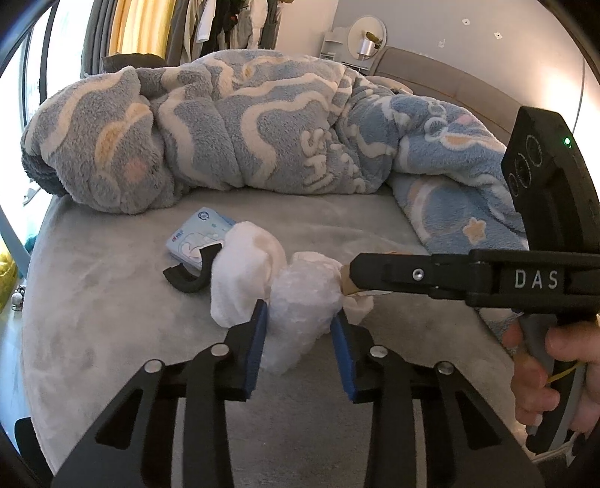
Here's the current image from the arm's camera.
Estimate, in the real 3D scene, the distance from pixel 319,132 to the pale blue tissue packet at 195,240. Answer in metres. No need to be exact.
0.20 m or so.
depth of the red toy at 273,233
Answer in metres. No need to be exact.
I can't tell, because I don't see any red toy.
I'm trying to figure out how much farther back pixel 273,384 is than pixel 201,368. Any idea (metres)? No need to be exact.
Approximately 0.05 m.
